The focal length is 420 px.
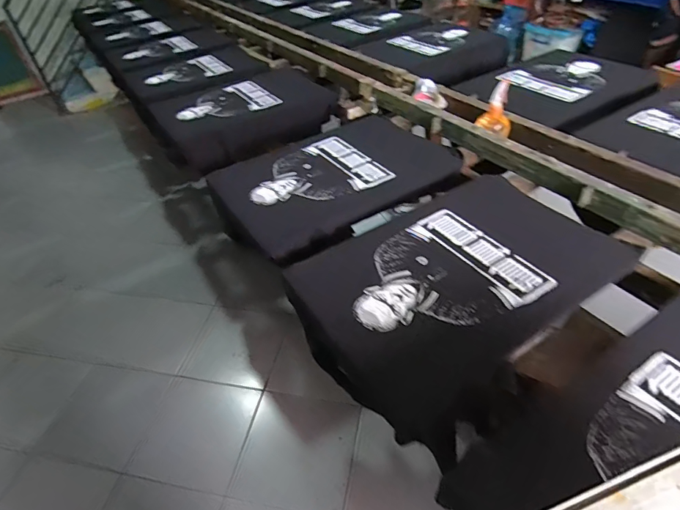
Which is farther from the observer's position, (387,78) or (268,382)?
(268,382)

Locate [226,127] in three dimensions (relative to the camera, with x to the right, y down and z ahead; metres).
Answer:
(-0.414, -0.464, 1.519)

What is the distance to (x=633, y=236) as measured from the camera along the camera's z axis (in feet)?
2.88

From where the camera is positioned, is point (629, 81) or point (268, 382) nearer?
point (629, 81)

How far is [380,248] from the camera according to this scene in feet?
2.96

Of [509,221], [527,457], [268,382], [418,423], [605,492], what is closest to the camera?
[605,492]

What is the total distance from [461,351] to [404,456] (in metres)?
0.76

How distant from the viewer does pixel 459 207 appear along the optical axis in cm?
98.5

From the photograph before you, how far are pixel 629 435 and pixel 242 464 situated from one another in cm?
129.9

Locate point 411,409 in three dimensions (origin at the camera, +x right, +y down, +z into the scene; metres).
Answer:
(0.119, 0.258, 0.701)

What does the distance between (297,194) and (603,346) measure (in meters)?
0.74

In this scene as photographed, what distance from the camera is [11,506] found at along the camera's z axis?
1.36m

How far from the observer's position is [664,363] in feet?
2.16

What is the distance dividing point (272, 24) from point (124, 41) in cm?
87.6

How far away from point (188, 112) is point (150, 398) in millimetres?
1150

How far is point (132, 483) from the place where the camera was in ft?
4.72

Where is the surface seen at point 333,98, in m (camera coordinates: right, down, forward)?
(-0.025, -0.613, 1.640)

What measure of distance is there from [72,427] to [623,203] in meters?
1.95

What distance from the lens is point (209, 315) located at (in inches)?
79.19

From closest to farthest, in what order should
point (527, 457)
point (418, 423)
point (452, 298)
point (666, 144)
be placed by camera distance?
point (527, 457), point (418, 423), point (452, 298), point (666, 144)

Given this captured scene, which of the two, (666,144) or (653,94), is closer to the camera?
(666,144)

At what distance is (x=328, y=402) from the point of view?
1.63 metres

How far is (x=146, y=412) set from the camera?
1655 millimetres
